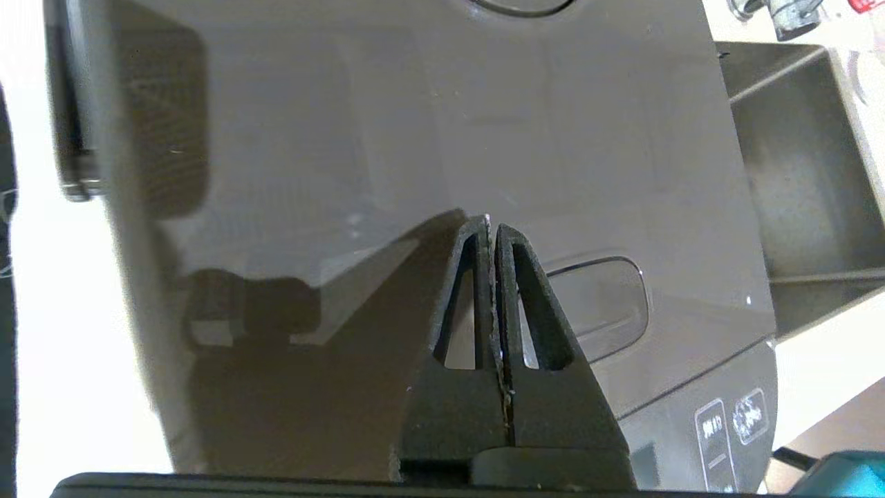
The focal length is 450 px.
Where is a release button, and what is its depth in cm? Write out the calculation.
Position in the image: (602, 304)
Edges: (589, 260), (623, 349)
Size in the image = √((623 − 589)² + (349 − 260)²) = 95 px
Real size ≈ 3.7 cm
Distance = focal length × real size / size in the image = 450 × 3.7 / 95 = 17.5 cm
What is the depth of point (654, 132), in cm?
19.5
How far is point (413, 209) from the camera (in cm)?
14.7
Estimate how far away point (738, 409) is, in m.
0.198
